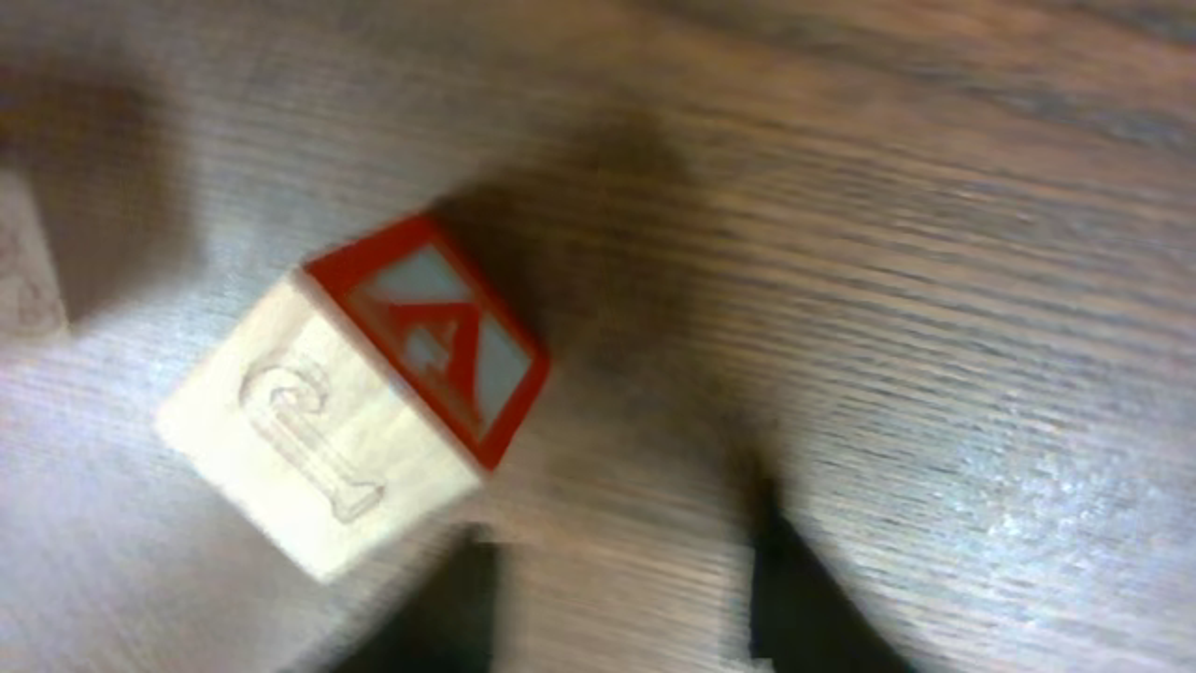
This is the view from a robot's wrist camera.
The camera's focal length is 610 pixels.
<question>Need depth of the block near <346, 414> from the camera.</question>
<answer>65 mm from the camera.</answer>
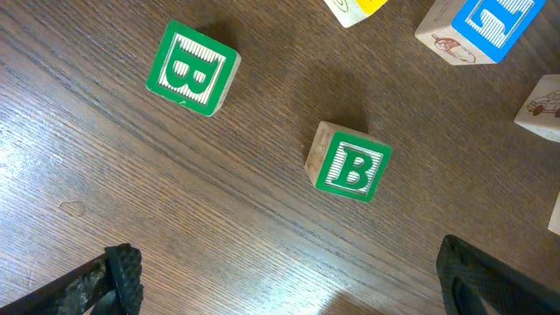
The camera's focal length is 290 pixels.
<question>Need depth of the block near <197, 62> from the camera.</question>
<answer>117 mm from the camera.</answer>
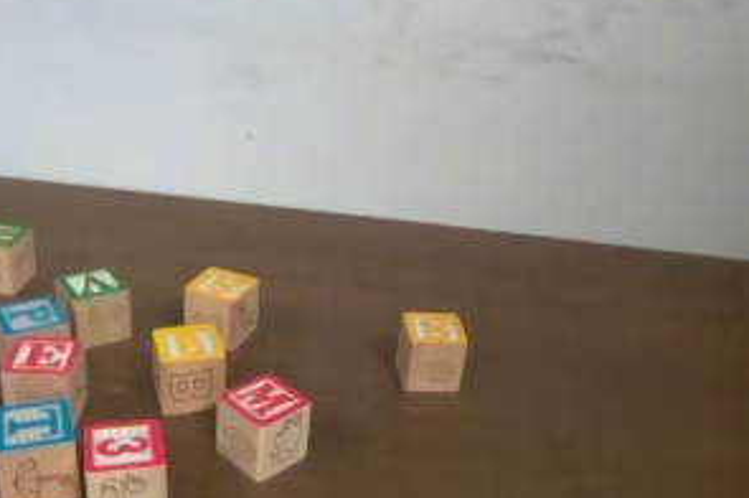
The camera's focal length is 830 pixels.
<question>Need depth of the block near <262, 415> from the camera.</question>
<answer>352 mm from the camera.</answer>
